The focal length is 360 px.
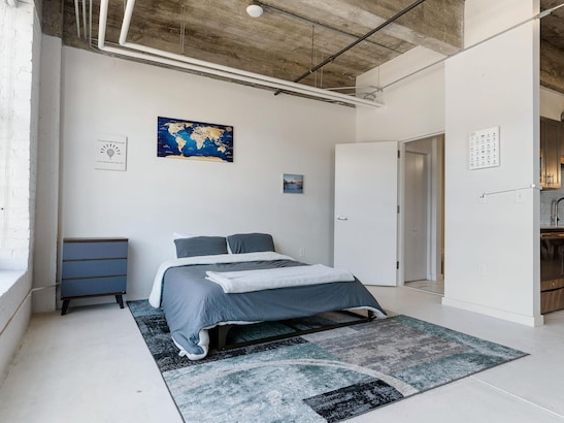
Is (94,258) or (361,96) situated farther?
(361,96)

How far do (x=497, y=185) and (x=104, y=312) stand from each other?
14.4 feet

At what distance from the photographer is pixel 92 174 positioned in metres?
4.27

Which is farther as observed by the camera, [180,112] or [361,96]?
[361,96]

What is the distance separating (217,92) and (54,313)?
3.30 metres

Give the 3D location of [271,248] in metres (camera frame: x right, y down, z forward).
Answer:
(-0.14, 0.51, 5.07)

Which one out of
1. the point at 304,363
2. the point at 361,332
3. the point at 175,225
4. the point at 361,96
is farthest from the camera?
the point at 361,96

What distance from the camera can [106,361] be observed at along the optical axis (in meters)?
2.56

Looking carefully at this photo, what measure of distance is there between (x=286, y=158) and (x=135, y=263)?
2.59 m

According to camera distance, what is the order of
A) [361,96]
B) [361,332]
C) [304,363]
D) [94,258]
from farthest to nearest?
[361,96]
[94,258]
[361,332]
[304,363]

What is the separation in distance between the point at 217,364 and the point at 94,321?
1.72m

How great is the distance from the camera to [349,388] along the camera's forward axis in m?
2.13

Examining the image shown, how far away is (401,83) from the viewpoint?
536 centimetres

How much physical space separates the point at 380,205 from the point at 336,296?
254cm

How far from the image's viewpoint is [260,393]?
2084mm

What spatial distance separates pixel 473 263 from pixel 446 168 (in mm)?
1158

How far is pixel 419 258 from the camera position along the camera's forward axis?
5939 millimetres

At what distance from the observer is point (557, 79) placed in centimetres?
517

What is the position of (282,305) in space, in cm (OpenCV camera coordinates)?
(0, 79, 303)

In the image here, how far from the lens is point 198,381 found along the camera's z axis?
226cm

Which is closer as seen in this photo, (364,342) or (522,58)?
(364,342)

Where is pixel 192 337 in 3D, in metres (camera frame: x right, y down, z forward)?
(-0.65, 0.92, 2.64)

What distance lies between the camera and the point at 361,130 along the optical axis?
613 centimetres
